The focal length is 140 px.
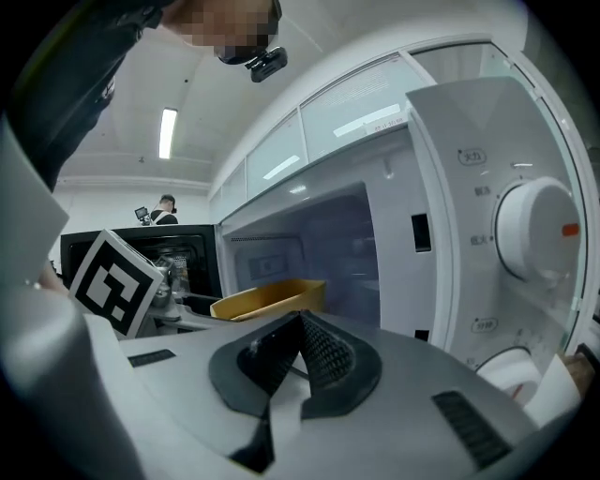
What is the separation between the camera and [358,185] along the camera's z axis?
0.097 m

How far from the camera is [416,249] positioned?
76 mm

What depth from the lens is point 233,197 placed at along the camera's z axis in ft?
7.114

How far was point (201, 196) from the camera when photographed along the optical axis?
10.592 ft

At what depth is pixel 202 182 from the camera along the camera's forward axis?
3.055 m

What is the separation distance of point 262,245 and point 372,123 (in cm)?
105.4

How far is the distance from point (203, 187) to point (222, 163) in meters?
1.020

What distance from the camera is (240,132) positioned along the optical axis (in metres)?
2.023

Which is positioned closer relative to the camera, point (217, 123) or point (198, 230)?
point (198, 230)

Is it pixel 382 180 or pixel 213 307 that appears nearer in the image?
pixel 382 180

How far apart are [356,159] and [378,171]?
0.060 feet

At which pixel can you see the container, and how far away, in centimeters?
[268,297], 24.8 centimeters

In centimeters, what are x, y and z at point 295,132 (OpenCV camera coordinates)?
(-5.2, -107.1, 119.4)

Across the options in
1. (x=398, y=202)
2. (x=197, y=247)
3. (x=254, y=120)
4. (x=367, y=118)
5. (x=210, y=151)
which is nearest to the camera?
(x=398, y=202)

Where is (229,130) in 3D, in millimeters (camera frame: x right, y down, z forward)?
(-1531, -2365, 2381)

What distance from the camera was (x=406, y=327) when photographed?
0.081 metres

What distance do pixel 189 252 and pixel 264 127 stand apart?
2034 millimetres

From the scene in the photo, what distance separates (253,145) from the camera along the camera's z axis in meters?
1.724
